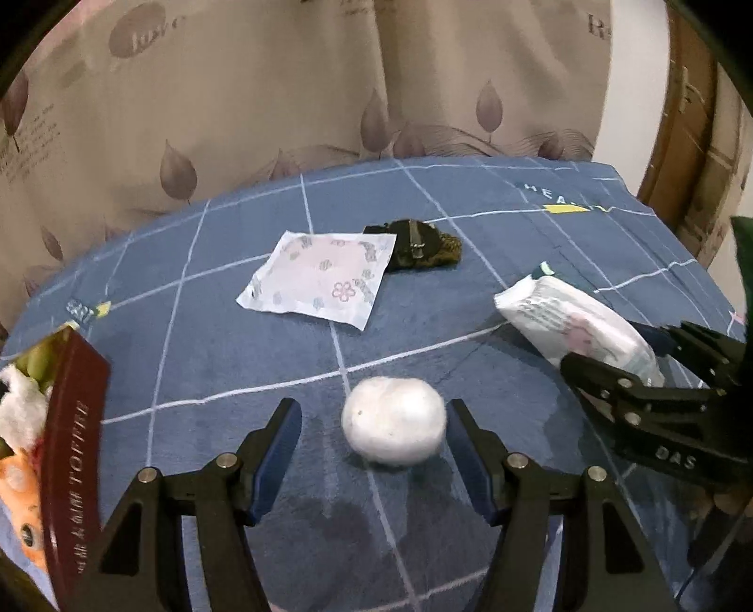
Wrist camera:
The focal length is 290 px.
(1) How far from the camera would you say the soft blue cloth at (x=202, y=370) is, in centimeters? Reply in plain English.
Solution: Looking through the camera, the soft blue cloth at (x=202, y=370) is about 15.6 cm away.
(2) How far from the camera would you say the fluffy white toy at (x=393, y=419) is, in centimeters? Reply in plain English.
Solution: Looking through the camera, the fluffy white toy at (x=393, y=419) is about 10.3 cm away.
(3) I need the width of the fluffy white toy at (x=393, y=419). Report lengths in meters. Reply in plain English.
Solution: The real-world width of the fluffy white toy at (x=393, y=419) is close to 0.041 m.
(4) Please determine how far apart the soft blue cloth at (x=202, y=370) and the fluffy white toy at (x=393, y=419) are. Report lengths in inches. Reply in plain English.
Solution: distance from the soft blue cloth at (x=202, y=370) to the fluffy white toy at (x=393, y=419) is roughly 4.9 in
